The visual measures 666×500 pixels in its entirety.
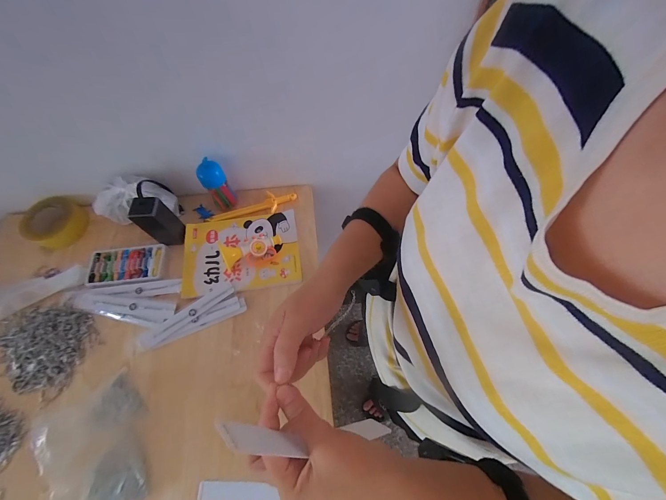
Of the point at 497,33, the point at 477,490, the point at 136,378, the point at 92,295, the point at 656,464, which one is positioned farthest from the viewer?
the point at 92,295

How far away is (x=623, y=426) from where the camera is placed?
14.8cm

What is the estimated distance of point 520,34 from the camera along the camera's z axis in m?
0.182

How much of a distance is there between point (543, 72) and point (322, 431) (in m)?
0.283

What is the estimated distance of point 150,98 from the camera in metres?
0.567

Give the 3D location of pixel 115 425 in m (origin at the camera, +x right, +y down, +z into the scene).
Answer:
(-0.378, 0.305, 0.499)

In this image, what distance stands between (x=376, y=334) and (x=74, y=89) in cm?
70.6

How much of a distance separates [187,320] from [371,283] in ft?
1.382

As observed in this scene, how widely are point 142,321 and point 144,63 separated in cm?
48.4

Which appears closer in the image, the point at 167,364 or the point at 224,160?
the point at 167,364

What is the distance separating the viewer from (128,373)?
55.5 centimetres

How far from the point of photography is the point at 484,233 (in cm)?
21.6

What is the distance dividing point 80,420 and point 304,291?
20.48 inches

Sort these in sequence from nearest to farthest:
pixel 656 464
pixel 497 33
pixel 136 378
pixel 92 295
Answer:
pixel 656 464 → pixel 497 33 → pixel 136 378 → pixel 92 295

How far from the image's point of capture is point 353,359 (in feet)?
3.961

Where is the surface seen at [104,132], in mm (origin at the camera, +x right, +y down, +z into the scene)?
(-507, -260, 637)

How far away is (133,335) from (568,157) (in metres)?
0.727

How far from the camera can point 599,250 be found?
6.05 inches

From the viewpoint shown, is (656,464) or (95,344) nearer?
(656,464)

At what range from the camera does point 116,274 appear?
2.080 ft

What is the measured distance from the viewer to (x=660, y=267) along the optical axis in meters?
0.136

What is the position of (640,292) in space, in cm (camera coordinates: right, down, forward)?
(15.0, 2.1, 14.0)

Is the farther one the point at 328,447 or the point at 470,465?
the point at 470,465
